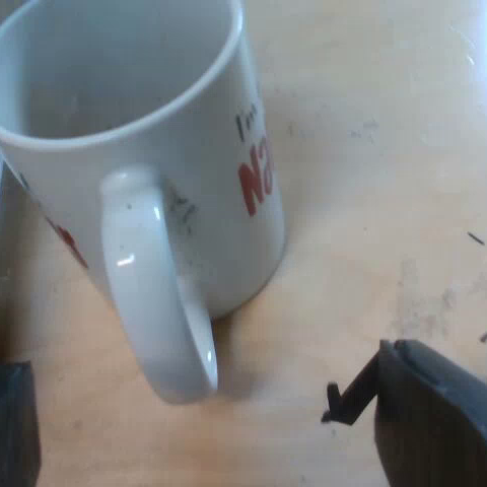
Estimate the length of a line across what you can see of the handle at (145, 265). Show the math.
Actual size ~ 6.7 cm
Edges: (114, 173), (191, 401)
Apparent size = sqrt((191 - 114)**2 + (401 - 173)**2) = 241 px
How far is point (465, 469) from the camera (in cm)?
8.2
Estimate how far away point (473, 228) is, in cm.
22.1
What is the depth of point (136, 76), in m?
0.219
